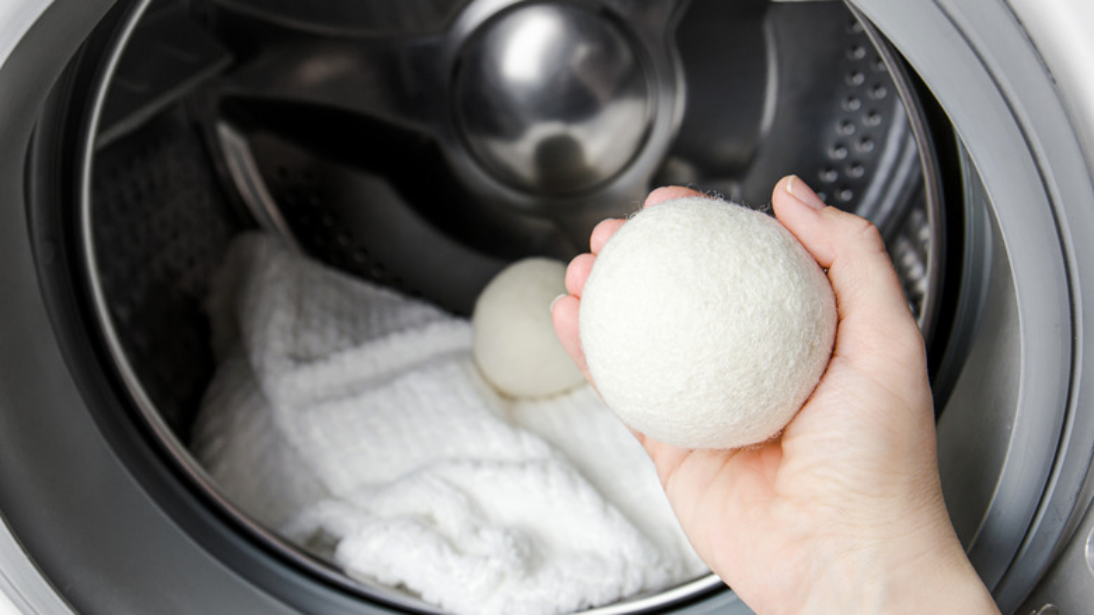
Quick one: depth of point x=1087, y=528?
Its depth is about 31.0 centimeters.
I want the depth gap: how far behind the felted wool ball at x=706, y=323 is point x=79, y=419?
Point x=79, y=419 is 6.0 centimeters farther back.
Compute the depth of point x=1089, y=159 in camera coordinates.
The camera is 28.2 centimeters from point x=1089, y=159.
Straight-line distance, the felted wool ball at x=706, y=323 to point x=79, y=419?
About 20.6 centimeters.
